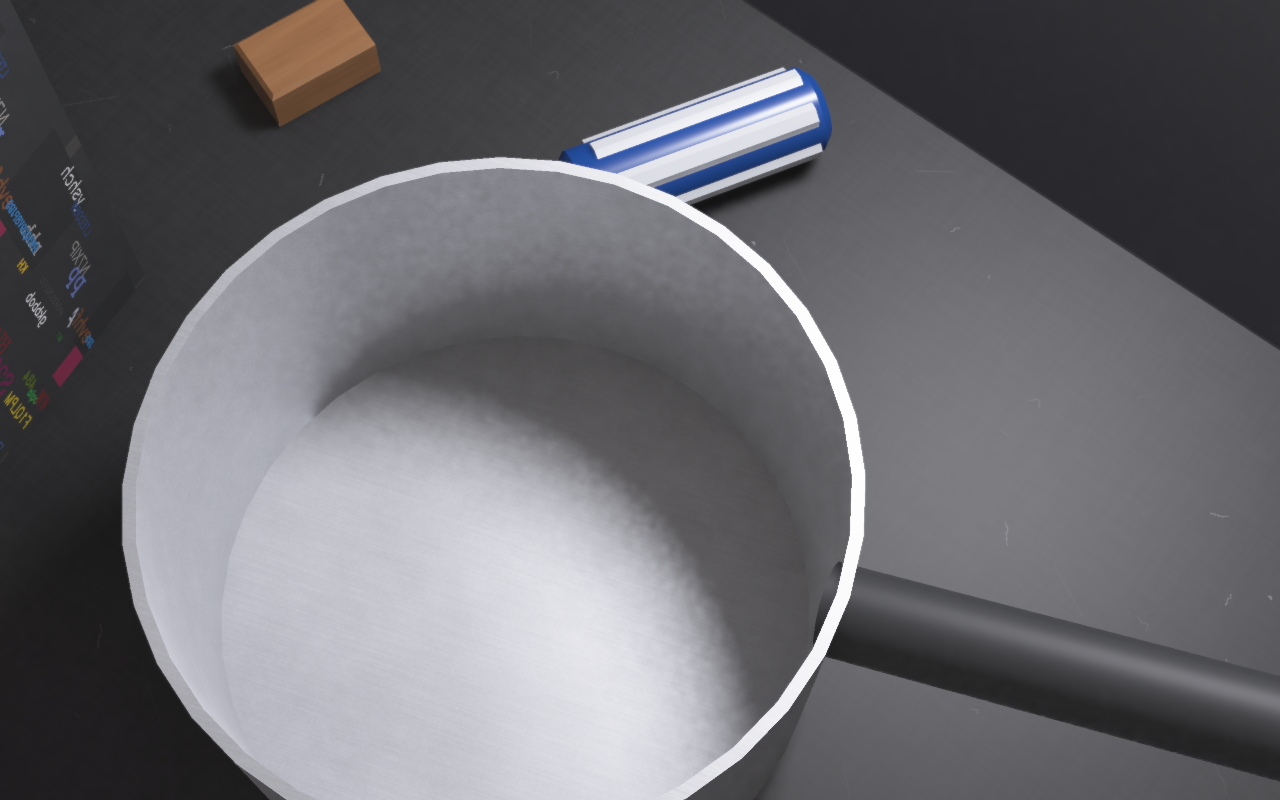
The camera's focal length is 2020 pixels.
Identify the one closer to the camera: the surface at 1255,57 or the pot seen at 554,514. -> the pot seen at 554,514
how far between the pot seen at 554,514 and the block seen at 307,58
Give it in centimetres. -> approximately 15.9 cm
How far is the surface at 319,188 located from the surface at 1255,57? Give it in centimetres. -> approximately 39.8 cm
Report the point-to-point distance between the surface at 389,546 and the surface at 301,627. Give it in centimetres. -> approximately 3.2 cm
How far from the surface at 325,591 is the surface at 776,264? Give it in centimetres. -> approximately 16.1 cm
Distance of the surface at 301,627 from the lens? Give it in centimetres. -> approximately 54.3 cm
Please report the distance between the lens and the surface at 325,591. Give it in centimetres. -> approximately 54.7 cm
